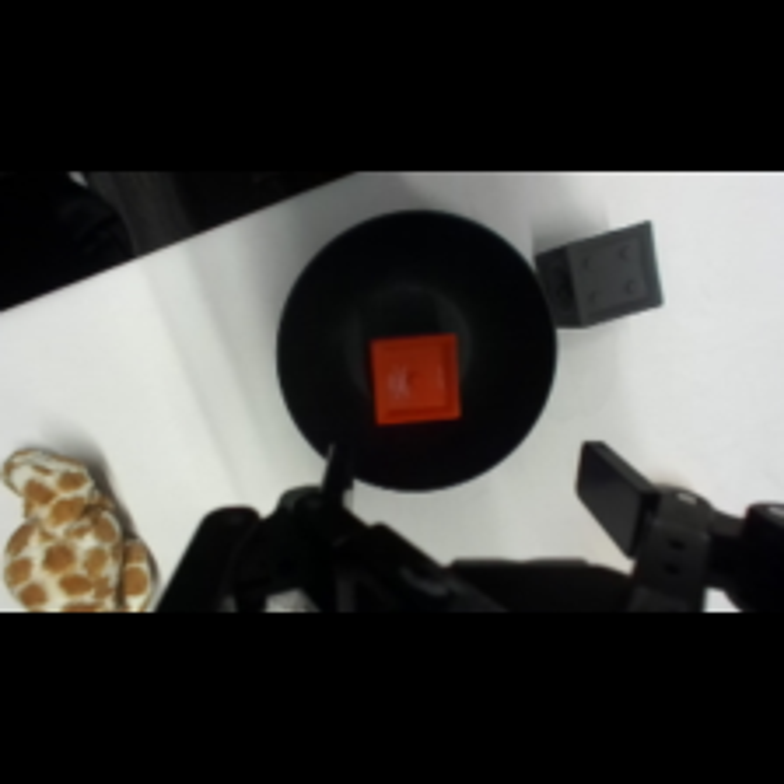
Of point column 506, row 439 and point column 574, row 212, point column 574, row 212 is lower.
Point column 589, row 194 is 0 centimetres above the table.
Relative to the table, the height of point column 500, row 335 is 2 centimetres.
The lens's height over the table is 33 centimetres.
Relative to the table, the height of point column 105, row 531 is 3 centimetres.
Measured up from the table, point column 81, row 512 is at 4 centimetres.
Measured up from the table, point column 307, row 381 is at 4 centimetres.
